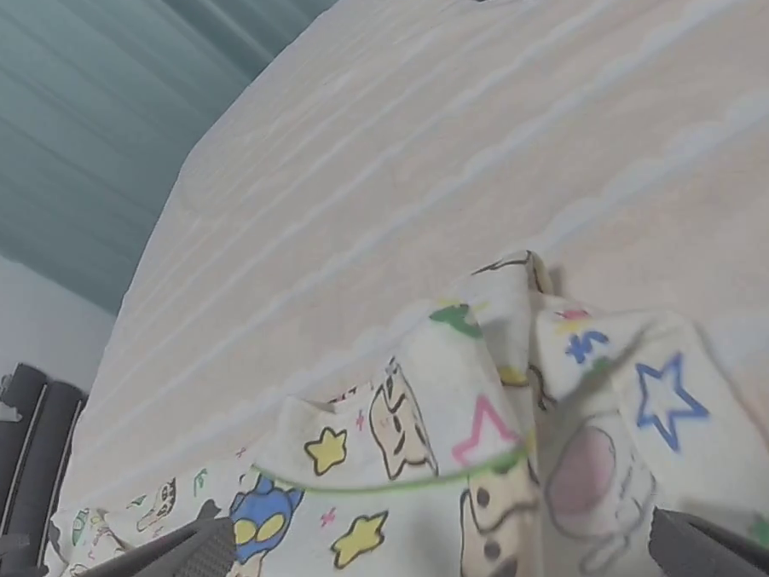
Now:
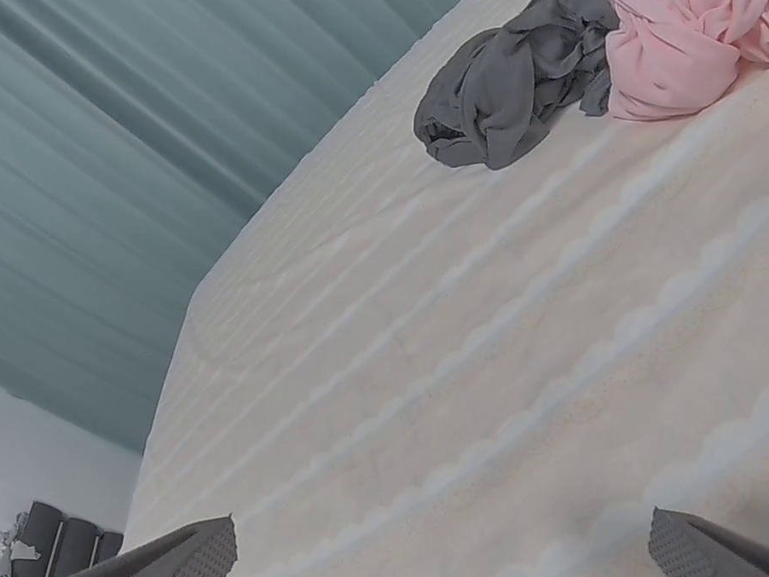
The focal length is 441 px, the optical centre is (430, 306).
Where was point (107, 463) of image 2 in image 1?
[93, 325]
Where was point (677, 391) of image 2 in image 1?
[746, 220]
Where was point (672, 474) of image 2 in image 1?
[732, 324]
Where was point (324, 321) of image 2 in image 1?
[312, 157]
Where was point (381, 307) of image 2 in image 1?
[376, 136]
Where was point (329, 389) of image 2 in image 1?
[304, 223]
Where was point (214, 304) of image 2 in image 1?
[209, 159]
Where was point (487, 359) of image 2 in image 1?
[492, 180]
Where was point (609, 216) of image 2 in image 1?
[666, 34]
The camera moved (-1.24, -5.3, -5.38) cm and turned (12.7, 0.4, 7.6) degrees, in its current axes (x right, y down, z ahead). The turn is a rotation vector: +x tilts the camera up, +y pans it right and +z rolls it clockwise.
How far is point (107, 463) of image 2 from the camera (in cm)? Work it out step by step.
Same point in image 1: (93, 325)
Lens distortion: too large to triangulate
Depth ≈ 188.9 cm
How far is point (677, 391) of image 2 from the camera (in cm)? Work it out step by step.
Same point in image 1: (746, 220)
Lens distortion: too large to triangulate
Depth ≈ 18.6 cm
